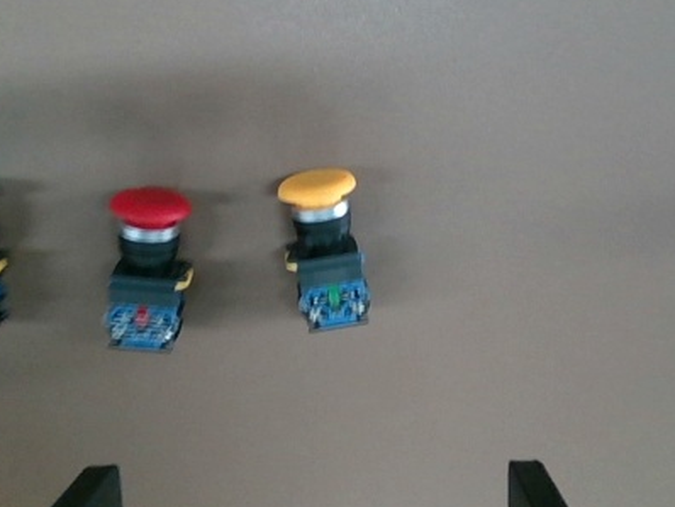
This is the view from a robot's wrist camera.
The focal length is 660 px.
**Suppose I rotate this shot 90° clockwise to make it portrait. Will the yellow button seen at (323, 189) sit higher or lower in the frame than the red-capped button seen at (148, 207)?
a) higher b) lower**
b

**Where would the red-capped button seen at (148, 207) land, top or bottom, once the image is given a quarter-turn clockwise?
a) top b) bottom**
a

